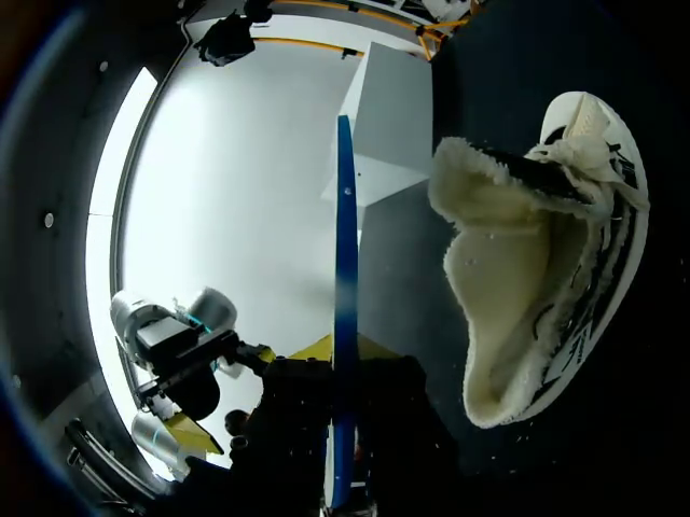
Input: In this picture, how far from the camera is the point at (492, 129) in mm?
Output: 205
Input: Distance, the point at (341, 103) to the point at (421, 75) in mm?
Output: 1404
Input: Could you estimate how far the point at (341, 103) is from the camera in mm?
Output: 1470
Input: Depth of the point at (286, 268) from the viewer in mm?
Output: 1552
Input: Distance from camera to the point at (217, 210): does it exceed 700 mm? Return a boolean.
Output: true
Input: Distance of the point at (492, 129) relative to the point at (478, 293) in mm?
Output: 215
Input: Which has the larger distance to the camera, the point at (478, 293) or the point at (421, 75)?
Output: point at (421, 75)
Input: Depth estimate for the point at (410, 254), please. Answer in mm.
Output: 387
